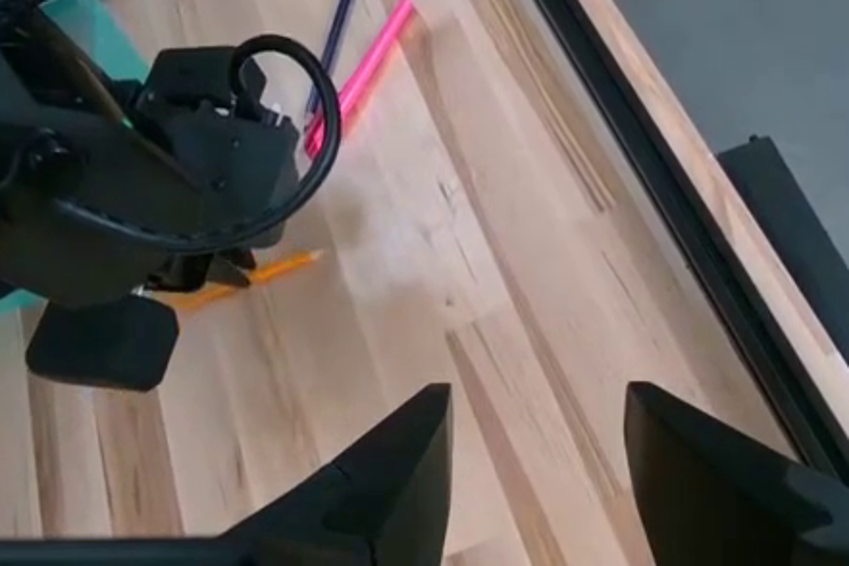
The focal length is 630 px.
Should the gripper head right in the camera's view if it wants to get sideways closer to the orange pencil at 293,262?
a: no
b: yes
a

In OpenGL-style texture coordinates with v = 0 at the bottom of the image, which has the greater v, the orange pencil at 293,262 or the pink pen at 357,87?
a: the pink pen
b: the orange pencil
a

